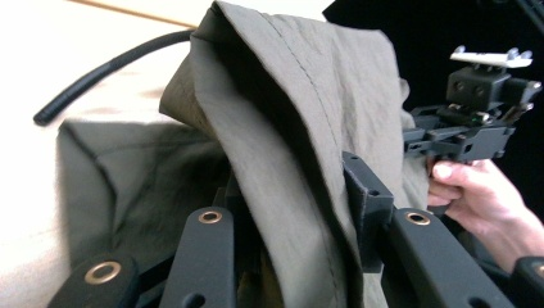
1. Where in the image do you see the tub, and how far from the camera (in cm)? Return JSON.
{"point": null, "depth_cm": null}
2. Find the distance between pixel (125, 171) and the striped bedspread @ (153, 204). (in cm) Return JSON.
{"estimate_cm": null}
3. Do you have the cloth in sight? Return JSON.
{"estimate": true}
